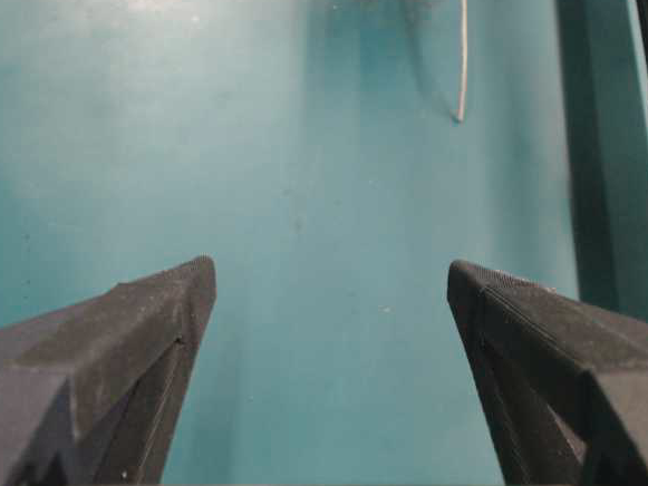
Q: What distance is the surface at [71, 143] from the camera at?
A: 26.7 cm
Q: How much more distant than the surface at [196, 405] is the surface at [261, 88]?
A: 5.6 cm
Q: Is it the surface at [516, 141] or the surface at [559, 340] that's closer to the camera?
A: the surface at [559, 340]
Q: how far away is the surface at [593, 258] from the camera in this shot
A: 25.7 cm
